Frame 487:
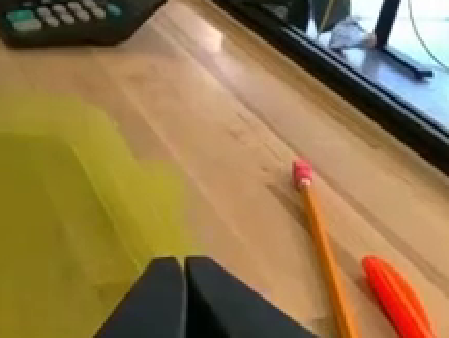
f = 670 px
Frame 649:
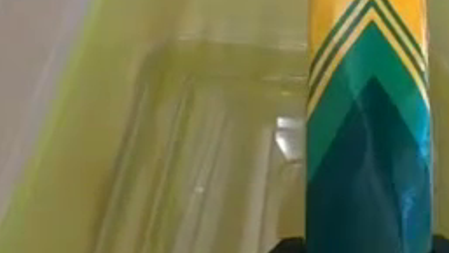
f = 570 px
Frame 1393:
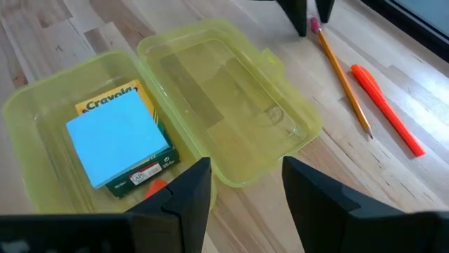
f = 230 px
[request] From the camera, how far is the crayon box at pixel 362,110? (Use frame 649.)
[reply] 9.6cm
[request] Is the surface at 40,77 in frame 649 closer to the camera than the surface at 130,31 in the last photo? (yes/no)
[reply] Yes
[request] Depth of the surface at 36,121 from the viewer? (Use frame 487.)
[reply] 42.7cm
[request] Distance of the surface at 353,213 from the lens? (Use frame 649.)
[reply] 9.0cm
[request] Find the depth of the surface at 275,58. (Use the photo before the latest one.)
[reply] 21.5cm
